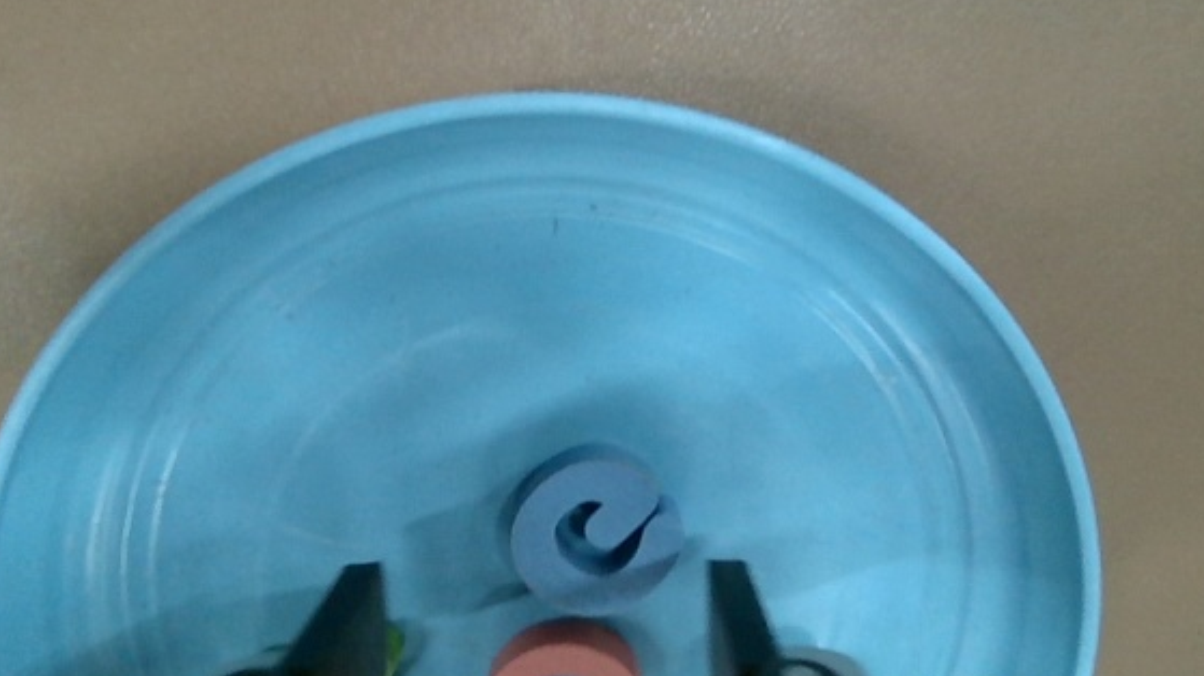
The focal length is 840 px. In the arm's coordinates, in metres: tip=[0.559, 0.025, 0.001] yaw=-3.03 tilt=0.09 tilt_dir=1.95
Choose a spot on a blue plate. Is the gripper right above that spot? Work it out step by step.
Blue plate: pixel (319, 375)
Going straight down, the gripper lands at: (544, 597)
Gap right in the picture ≈ -0.041 m
Gap up in the picture ≈ 0.046 m
Picture right, in the arm's axes = (cos(yaw), sin(yaw)) = (cos(-3.03), sin(-3.03)) = (-0.994, -0.111)
Picture up, in the arm's axes = (-sin(yaw), cos(yaw)) = (0.111, -0.994)
Move = gap right · picture right + gap up · picture up = -0.041 · (-0.994, -0.111) + 0.046 · (0.111, -0.994) = (0.046, -0.041) m
Goal = tip + move = (0.559, 0.025) + (0.046, -0.041) = (0.605, -0.016) m
Length of the move = √(0.046² + (-0.041)²) = 0.062 m
Lined up (within 0.02 m)? 0.062 ≥ 0.02, so no
